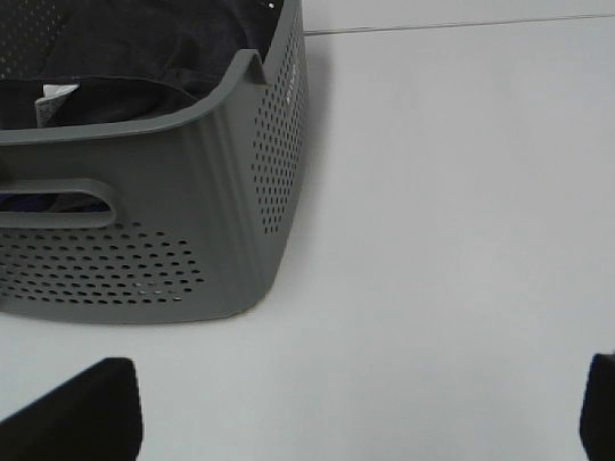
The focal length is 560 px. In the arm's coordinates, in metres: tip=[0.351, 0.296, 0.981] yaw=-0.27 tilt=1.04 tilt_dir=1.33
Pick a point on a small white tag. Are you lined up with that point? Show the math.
Small white tag: at (56, 101)
Going straight down, the gripper lands: below the image
Offset right in the image ~ -0.217 m
Offset up in the image ~ 0.276 m
Image right, in the arm's axes = (cos(yaw), sin(yaw)) = (cos(-0.27), sin(-0.27)) = (0.964, -0.267)
Image up, in the arm's axes = (-sin(yaw), cos(yaw)) = (0.267, 0.964)
Move = offset right * image right + offset up * image up = -0.217 * (0.964, -0.267) + 0.276 * (0.267, 0.964) = (-0.135, 0.324) m
New position = tip + move = (0.351, 0.296) + (-0.135, 0.324) = (0.216, 0.620) m
Distance to move = sqrt((-0.135)**2 + 0.324**2) = 0.351 m
Lined up (within 0.02 m)? 0.351 >= 0.02, so no
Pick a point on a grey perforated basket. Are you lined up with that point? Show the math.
Grey perforated basket: at (172, 228)
Going straight down, the gripper lands: below the image
Offset right in the image ~ -0.115 m
Offset up in the image ~ 0.167 m
Image right, in the arm's axes = (cos(yaw), sin(yaw)) = (cos(-0.27), sin(-0.27)) = (0.964, -0.267)
Image up, in the arm's axes = (-sin(yaw), cos(yaw)) = (0.267, 0.964)
Move = offset right * image right + offset up * image up = -0.115 * (0.964, -0.267) + 0.167 * (0.267, 0.964) = (-0.066, 0.192) m
New position = tip + move = (0.351, 0.296) + (-0.066, 0.192) = (0.285, 0.488) m
Distance to move = sqrt((-0.066)**2 + 0.192**2) = 0.203 m
Lined up (within 0.02 m)? 0.203 >= 0.02, so no
